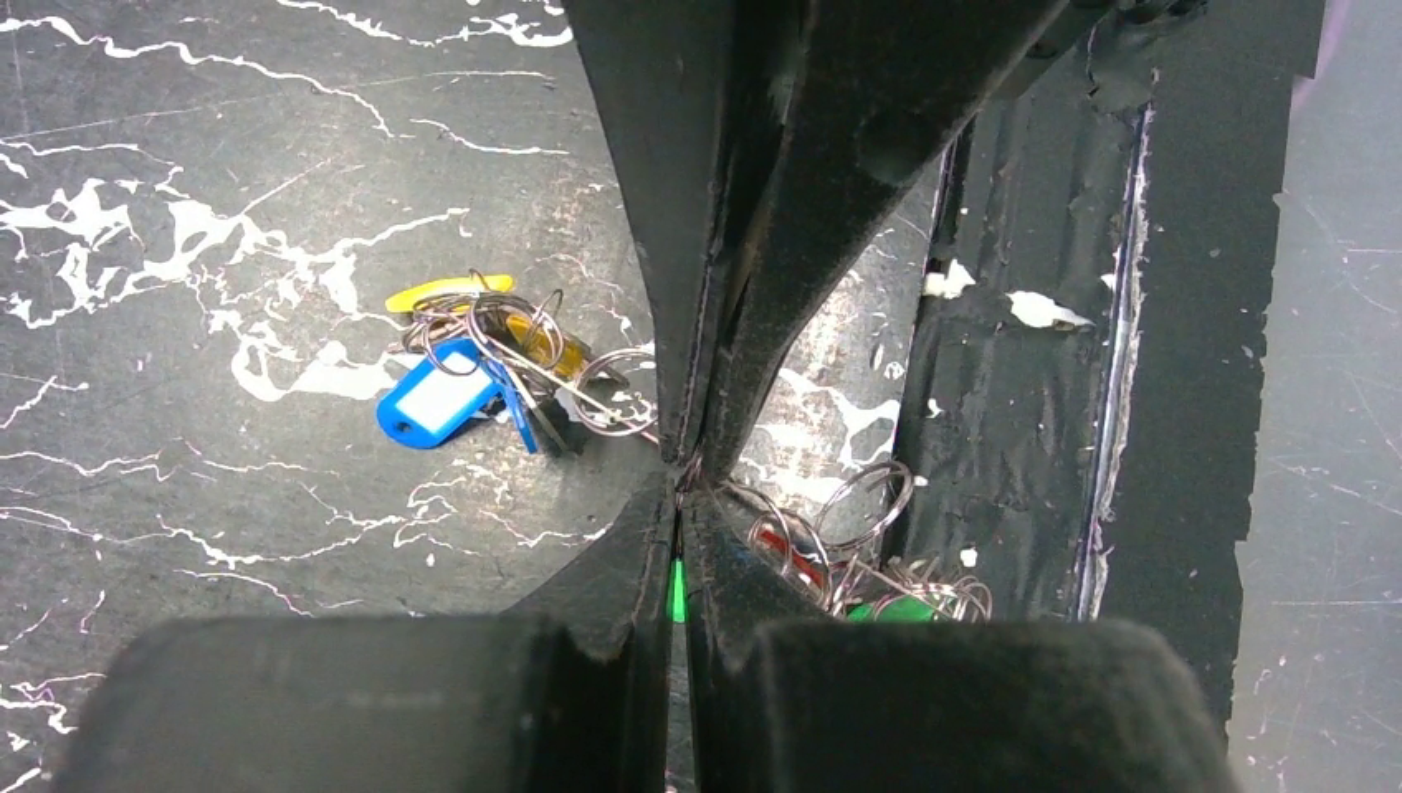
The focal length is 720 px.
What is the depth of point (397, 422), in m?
0.225
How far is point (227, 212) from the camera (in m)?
0.233
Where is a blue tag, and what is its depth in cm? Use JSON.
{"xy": [435, 397], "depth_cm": 22.2}
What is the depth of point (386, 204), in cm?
23.7
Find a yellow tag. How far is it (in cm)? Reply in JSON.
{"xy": [465, 284], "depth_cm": 23.0}
